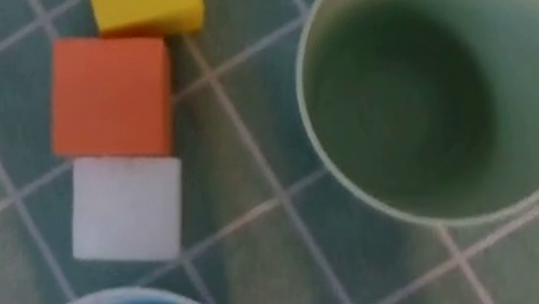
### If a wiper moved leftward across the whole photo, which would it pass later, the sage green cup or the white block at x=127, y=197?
the white block

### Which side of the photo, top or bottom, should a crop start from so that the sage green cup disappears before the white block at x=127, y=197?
top

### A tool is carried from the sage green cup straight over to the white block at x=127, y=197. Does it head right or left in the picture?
left

